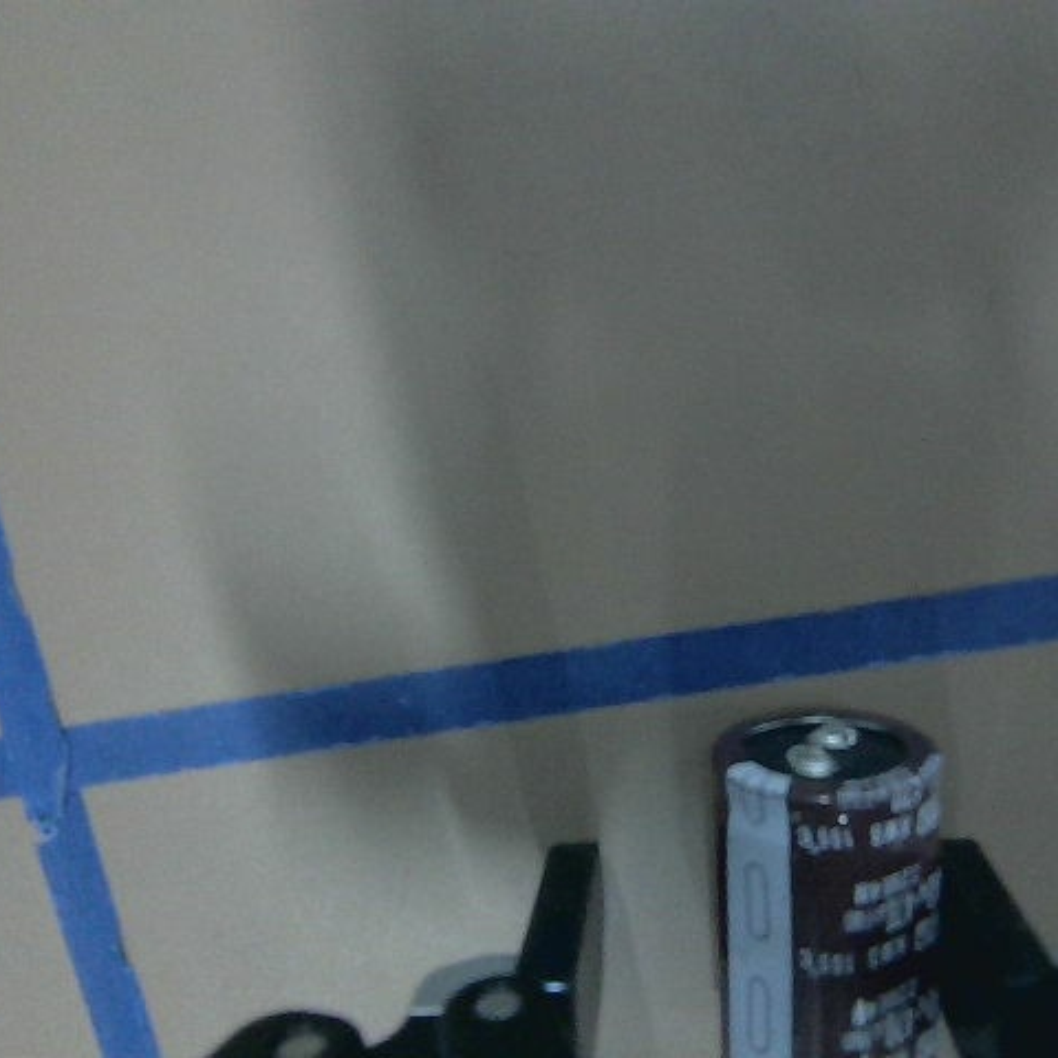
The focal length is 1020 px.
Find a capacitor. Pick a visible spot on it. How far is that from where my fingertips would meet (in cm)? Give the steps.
Where the fingertips would meet: at (759, 898), depth: about 16.0 cm
Capacitor: at (829, 799), depth: about 12.5 cm
Forward = object depth - fingertip depth = 12.5 - 16.0 = -3.5 cm
Right of the fingertips: about 0.6 cm
Down from the fingertips: about -2.5 cm
Straight-line distance = sqrt(forward^2 + right^2 + down^2) = sqrt((-3.5)^2 + 0.6^2 + (-2.5)^2) = 4.3 cm
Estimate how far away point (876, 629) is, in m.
0.149
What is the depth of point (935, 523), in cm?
14.6
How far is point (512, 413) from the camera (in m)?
0.145
